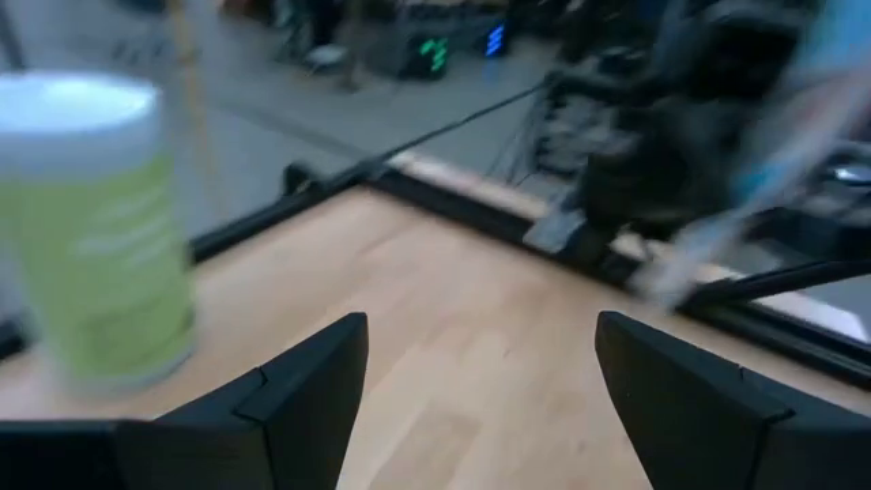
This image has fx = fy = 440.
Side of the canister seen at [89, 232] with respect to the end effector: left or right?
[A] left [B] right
[A] left
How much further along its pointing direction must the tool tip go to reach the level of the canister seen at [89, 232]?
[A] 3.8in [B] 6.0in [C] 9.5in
[B] 6.0in
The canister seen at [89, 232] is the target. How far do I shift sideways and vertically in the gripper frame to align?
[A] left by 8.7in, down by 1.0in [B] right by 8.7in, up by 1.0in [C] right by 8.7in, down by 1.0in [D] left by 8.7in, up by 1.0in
[A] left by 8.7in, down by 1.0in
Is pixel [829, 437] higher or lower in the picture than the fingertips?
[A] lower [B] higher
[A] lower
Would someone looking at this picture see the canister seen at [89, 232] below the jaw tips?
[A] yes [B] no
[B] no
